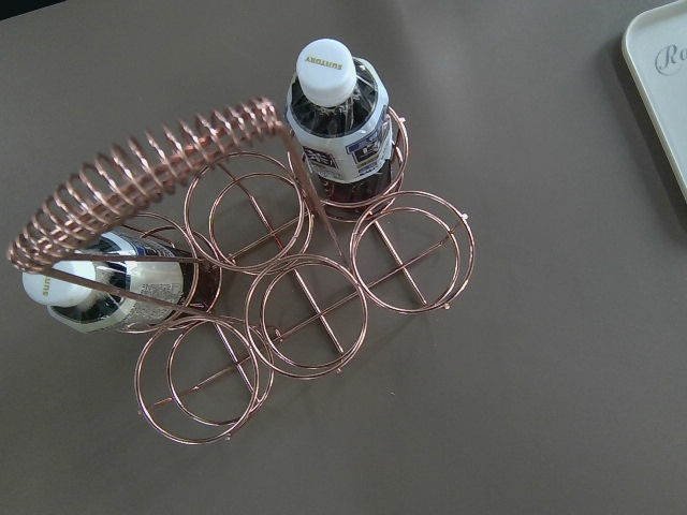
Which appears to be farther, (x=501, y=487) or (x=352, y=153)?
(x=501, y=487)

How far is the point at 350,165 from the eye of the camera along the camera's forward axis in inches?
12.90

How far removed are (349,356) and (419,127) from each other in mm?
226

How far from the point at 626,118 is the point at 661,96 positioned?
0.131 feet

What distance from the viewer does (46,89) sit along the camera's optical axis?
49.6 cm

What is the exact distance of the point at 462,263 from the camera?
461 millimetres

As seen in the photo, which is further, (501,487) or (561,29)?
(561,29)

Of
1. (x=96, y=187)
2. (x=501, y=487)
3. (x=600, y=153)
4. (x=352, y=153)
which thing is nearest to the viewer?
(x=96, y=187)

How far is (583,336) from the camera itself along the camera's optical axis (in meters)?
0.449

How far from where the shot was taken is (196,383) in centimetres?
45.8

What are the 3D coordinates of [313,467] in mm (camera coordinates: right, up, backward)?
(-27, -185, -445)

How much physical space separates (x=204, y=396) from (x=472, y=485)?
0.827 ft

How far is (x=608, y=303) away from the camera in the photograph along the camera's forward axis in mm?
451

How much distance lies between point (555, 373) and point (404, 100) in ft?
0.949

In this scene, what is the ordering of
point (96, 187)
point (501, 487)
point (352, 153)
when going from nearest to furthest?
1. point (96, 187)
2. point (352, 153)
3. point (501, 487)

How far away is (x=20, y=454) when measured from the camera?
457 mm

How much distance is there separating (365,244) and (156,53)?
28.3 cm

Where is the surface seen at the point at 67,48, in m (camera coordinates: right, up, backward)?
(-0.278, 0.213, -0.500)

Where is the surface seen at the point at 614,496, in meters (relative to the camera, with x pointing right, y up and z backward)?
(0.235, -0.205, -0.432)

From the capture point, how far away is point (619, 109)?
0.470 m

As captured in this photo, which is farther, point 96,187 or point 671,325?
point 671,325

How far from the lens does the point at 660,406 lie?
43.9 centimetres

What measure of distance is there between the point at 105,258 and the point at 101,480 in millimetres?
296
